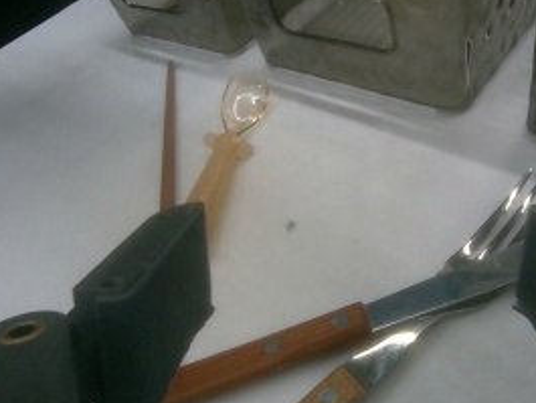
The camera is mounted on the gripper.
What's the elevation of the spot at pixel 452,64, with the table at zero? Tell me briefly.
Measured up from the table, the spot at pixel 452,64 is at 31 millimeters.
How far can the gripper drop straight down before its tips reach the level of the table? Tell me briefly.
To bring its tips level with the table, the hand must descend 70 millimeters.
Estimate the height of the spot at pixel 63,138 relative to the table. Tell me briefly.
Relative to the table, the height of the spot at pixel 63,138 is 0 millimeters.
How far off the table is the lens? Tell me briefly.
The camera is 160 millimeters above the table.
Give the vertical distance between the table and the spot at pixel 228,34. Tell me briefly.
The spot at pixel 228,34 is 16 millimeters above the table.
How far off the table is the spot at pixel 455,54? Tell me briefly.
Measured up from the table, the spot at pixel 455,54 is at 36 millimeters.
